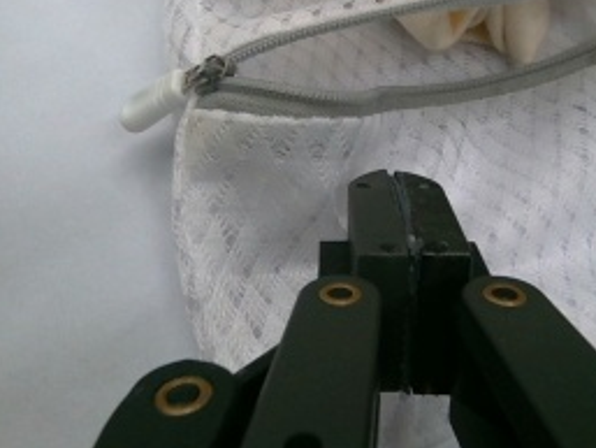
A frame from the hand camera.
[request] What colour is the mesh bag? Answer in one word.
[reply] White
[request] Seen from the camera, which is farther off, the grey zipper at (520, 80) or pixel (221, 333)?
[reply] The grey zipper at (520, 80)
[request] Which sits in front relative to the camera, pixel (82, 63) or pixel (77, 333)?
[reply] Pixel (77, 333)
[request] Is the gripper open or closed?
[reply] It is closed.
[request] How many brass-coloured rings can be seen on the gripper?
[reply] Three rings
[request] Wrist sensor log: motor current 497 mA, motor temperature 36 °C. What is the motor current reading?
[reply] 497 mA
